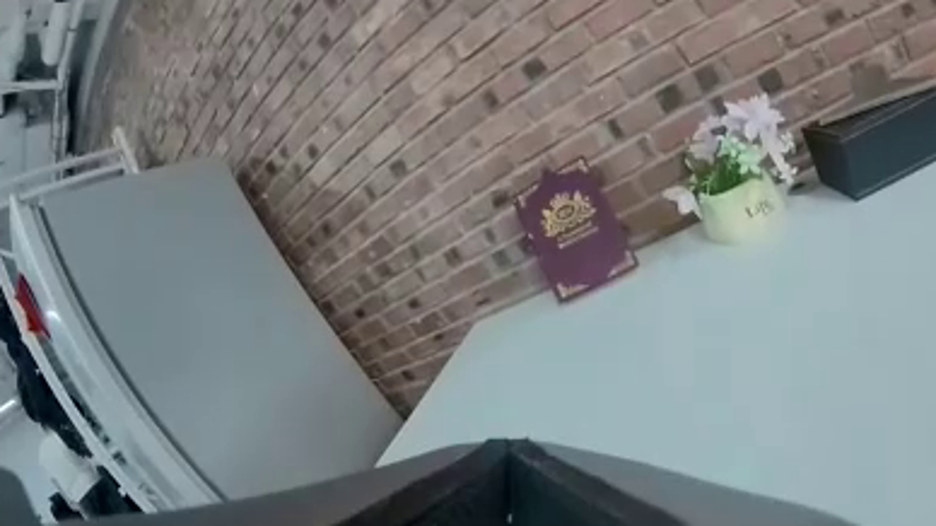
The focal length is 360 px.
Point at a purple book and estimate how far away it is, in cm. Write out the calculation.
Pixel: (577, 235)
Edges: (546, 175), (599, 283)
Apparent size = sqrt((599 - 546)^2 + (283 - 175)^2) = 120 px
Physical size ≈ 21.7 cm
Depth = focal length * physical size / apparent size = 360 * 21.7 / 120 = 65.1 cm
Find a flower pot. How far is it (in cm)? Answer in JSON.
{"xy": [736, 215], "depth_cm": 46.8}
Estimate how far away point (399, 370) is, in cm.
102.2
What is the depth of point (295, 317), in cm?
85.7
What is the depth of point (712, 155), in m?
0.468
